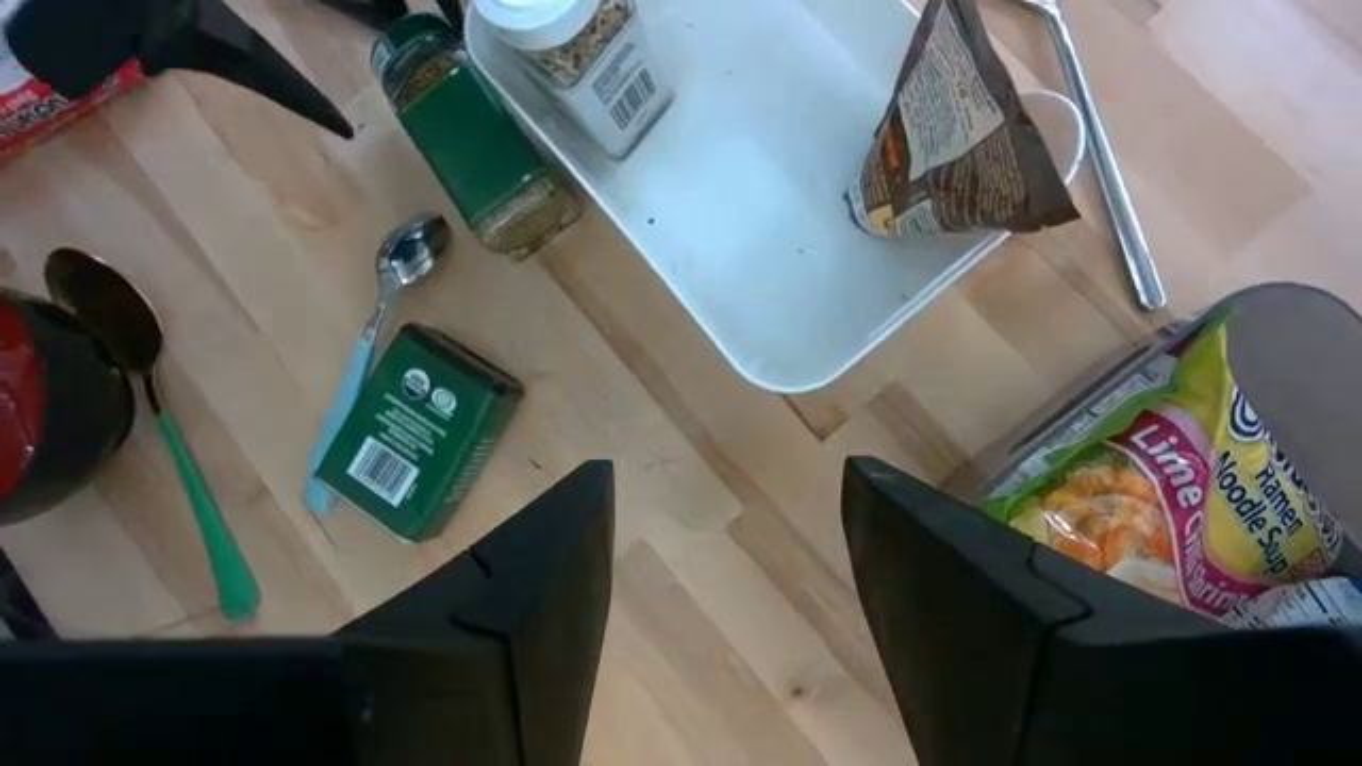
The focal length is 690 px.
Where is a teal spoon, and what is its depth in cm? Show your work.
Location: (88, 288)
Edges: (73, 249), (259, 593)
Span in the image = sqrt((259 - 73)**2 + (593 - 249)**2) = 391 px
Physical span ~ 19.3 cm
Depth = focal length * physical span / span in the image = 690 * 19.3 / 391 = 34.1 cm
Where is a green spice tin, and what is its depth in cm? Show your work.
Location: (409, 454)
Edges: (368, 511), (470, 351)
Span in the image = sqrt((470 - 368)**2 + (511 - 351)**2) = 190 px
Physical span ~ 8.3 cm
Depth = focal length * physical span / span in the image = 690 * 8.3 / 190 = 30.1 cm
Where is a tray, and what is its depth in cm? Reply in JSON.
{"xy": [796, 288], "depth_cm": 30.6}
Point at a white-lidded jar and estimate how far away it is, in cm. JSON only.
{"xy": [579, 41], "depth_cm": 23.4}
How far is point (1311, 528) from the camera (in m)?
0.222
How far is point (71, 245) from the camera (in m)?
0.371
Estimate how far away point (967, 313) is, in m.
0.297
